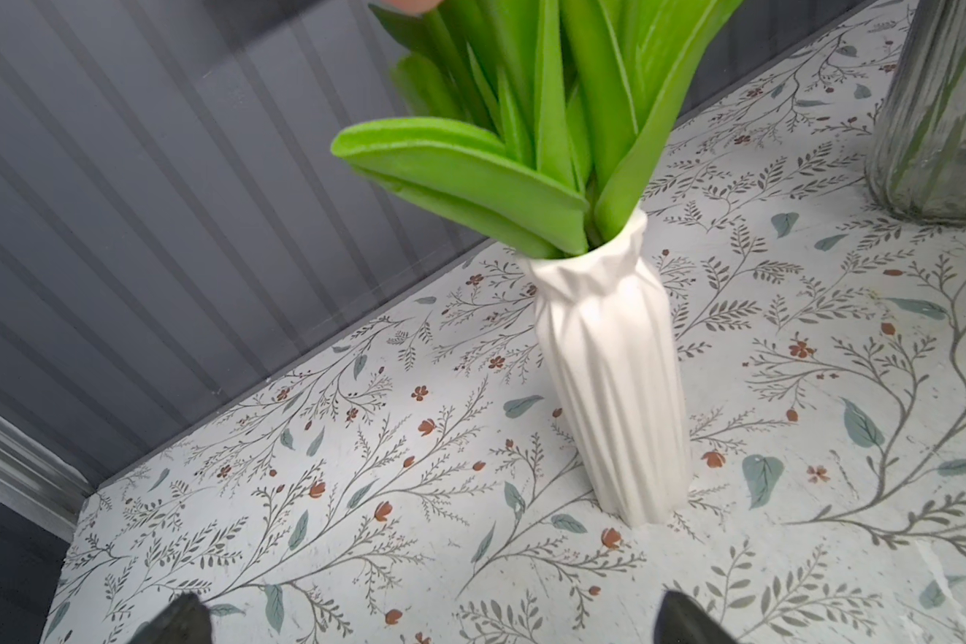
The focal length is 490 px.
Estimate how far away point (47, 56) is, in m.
0.401
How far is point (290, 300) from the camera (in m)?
0.565
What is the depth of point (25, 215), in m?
0.448
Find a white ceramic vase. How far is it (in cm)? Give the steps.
Location: (604, 306)
Endpoints: (558, 389), (677, 358)
Apparent size = sqrt((677 - 558)^2 + (389 - 358)^2) = 123 px
Actual size ≈ 5.3 cm
Depth = focal length * actual size / apparent size = 490 * 5.3 / 123 = 21.1 cm
